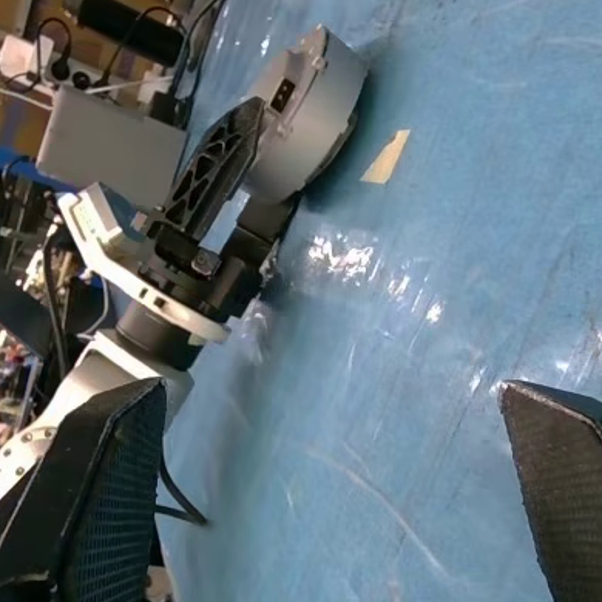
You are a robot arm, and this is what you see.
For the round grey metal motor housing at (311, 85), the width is 8.3 centimeters.
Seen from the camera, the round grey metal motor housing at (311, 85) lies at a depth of 27.2 centimeters.
